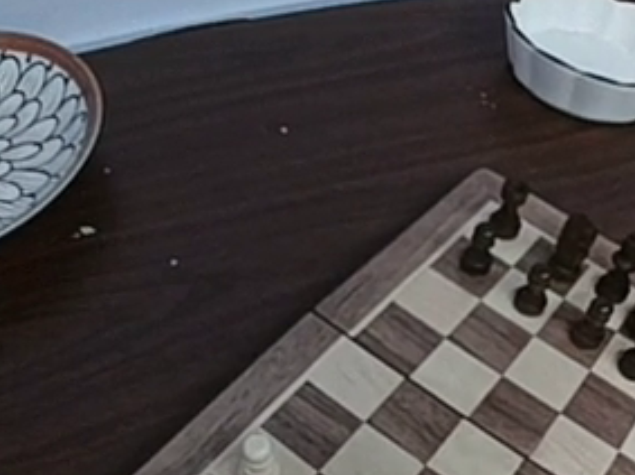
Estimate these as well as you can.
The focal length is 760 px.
the surface at column 254, row 70 camera depth	20.0 in
the surface at column 629, row 213 depth from viewpoint	17.0 in
the surface at column 10, row 281 depth	14.8 in
